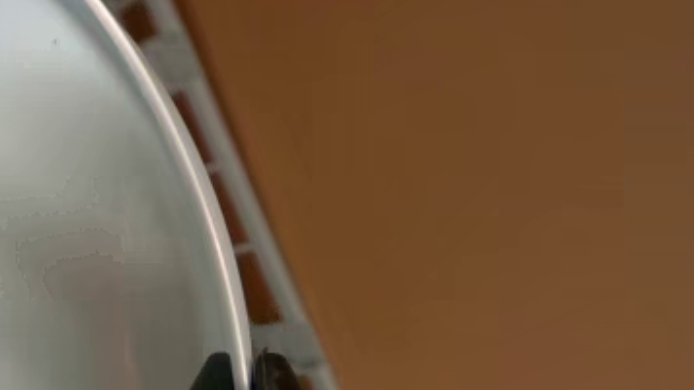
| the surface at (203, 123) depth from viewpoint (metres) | 0.37 |
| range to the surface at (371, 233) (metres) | 0.49 |
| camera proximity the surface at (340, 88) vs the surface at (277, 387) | surface at (277, 387) |
